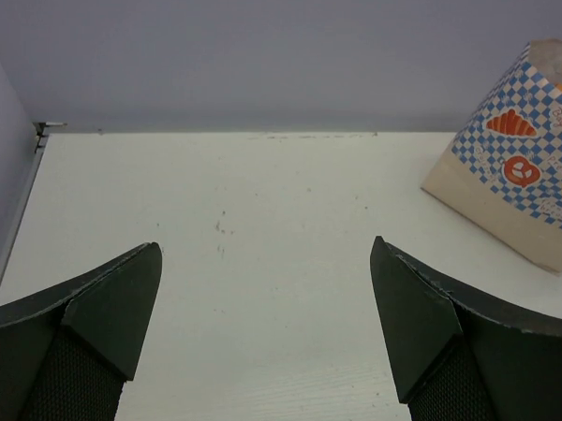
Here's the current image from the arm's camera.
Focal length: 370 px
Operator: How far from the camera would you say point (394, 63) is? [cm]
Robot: Maybe 72.1 cm.
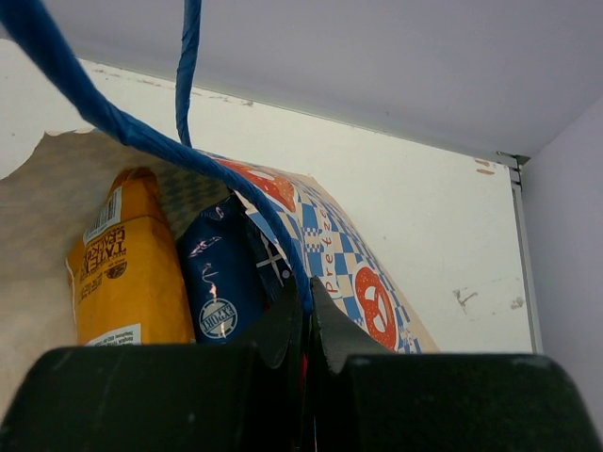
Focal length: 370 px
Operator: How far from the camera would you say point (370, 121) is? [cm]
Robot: Maybe 62.3 cm.
